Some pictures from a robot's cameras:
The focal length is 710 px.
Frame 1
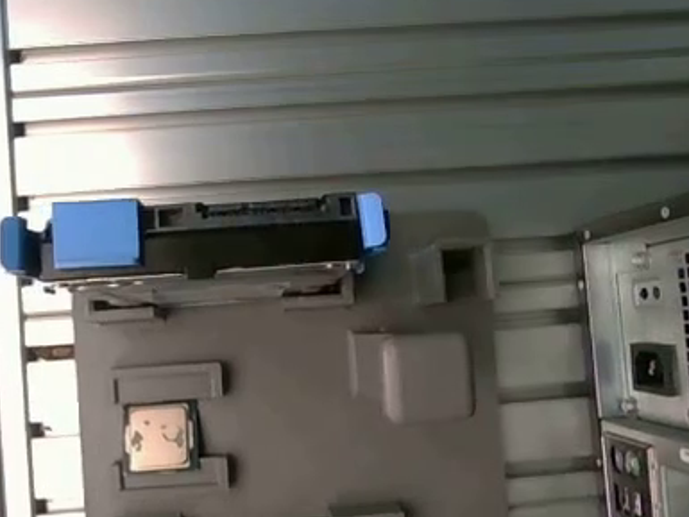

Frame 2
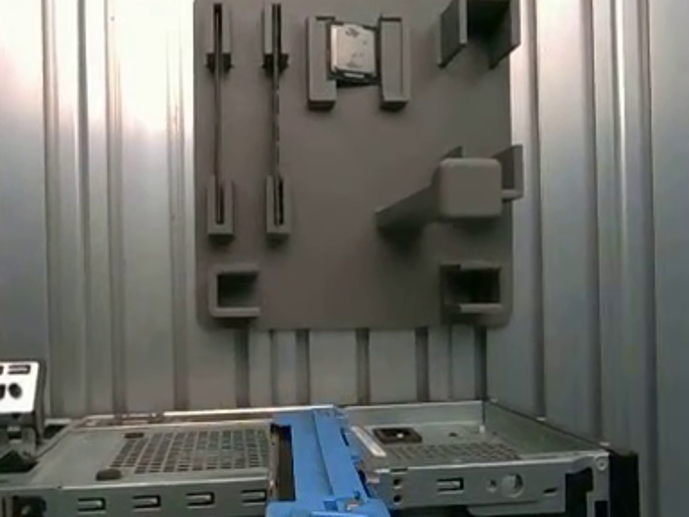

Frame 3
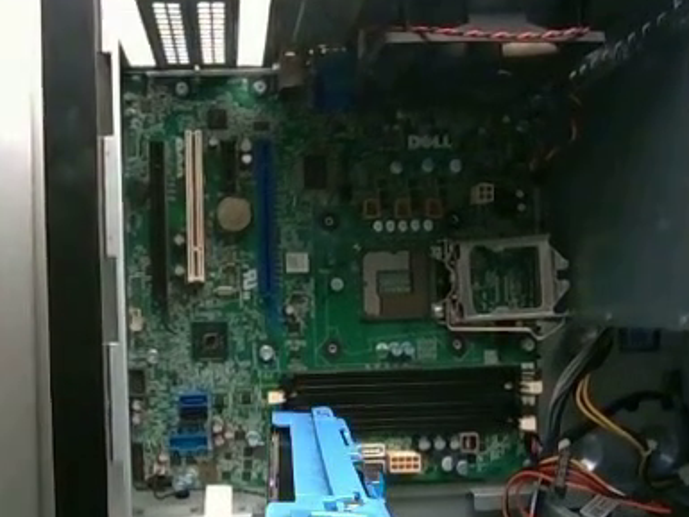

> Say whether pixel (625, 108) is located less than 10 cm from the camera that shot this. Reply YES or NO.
NO
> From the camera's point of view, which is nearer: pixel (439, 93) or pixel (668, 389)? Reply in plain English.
Going with pixel (439, 93).
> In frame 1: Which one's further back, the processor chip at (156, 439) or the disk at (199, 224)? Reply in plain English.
It's the processor chip.
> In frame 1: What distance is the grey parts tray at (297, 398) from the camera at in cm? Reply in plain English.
Maybe 36.2 cm.
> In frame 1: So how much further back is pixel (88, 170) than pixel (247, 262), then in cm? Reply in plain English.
Around 15.0 cm deeper.
